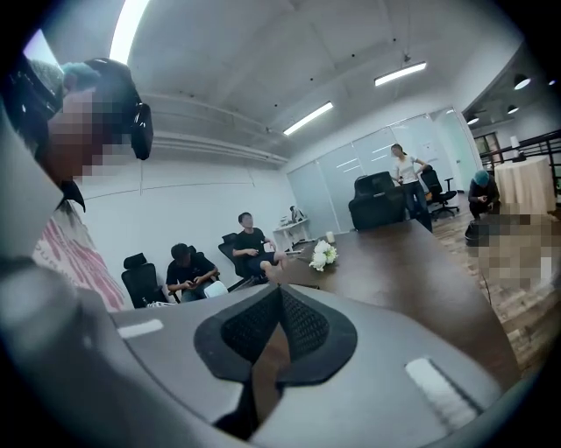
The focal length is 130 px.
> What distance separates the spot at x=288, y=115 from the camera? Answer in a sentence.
Its depth is about 2.91 m.
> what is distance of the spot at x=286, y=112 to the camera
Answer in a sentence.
Its depth is about 2.79 m.
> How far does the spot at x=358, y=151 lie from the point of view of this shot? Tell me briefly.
2.87 m.
